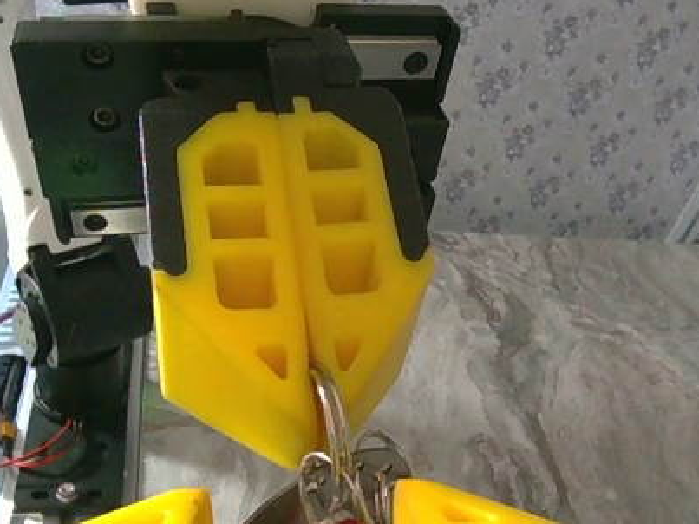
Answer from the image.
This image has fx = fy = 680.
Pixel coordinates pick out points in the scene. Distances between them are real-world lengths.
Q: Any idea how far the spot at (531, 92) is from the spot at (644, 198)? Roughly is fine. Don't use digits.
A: ten inches
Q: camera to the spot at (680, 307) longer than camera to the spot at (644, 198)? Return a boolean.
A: false
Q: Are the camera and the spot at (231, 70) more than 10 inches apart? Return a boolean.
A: false
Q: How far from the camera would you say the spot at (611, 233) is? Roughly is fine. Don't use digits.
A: thirty-eight inches
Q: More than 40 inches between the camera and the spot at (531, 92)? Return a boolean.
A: false
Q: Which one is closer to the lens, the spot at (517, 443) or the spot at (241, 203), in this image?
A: the spot at (241, 203)
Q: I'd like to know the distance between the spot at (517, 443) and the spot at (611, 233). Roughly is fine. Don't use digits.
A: nineteen inches
